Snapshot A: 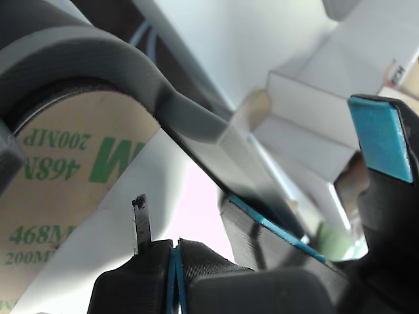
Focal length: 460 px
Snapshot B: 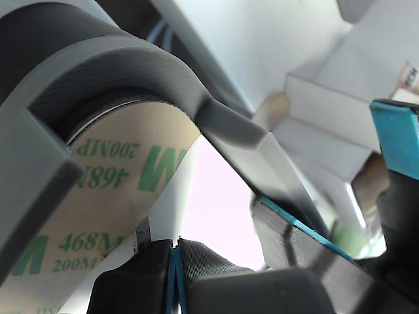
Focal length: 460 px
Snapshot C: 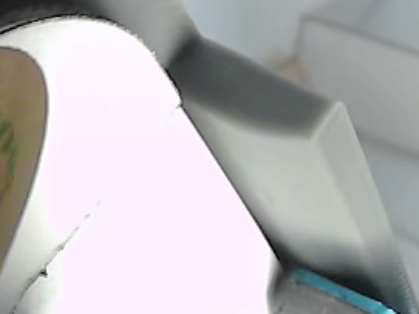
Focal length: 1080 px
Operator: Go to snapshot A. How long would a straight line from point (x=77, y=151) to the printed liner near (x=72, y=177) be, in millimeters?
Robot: 7 mm
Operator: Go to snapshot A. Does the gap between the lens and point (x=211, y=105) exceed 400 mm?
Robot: No
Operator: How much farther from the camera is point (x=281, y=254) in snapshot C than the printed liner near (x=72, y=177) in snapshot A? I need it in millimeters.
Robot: 59 mm
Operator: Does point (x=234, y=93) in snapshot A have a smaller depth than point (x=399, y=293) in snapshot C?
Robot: No
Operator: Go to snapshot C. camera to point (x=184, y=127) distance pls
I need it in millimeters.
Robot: 124 mm
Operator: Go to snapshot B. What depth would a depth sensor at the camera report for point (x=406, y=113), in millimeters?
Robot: 142 mm
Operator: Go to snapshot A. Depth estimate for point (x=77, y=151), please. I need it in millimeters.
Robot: 94 mm
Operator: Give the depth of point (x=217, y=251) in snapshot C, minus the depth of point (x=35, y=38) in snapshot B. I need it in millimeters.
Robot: 39 mm
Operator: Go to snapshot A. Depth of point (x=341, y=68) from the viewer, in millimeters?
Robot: 310 mm
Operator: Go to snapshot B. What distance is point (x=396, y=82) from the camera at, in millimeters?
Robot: 297 mm
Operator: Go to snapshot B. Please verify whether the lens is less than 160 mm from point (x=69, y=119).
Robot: Yes
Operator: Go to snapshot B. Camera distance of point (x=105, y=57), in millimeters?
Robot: 91 mm
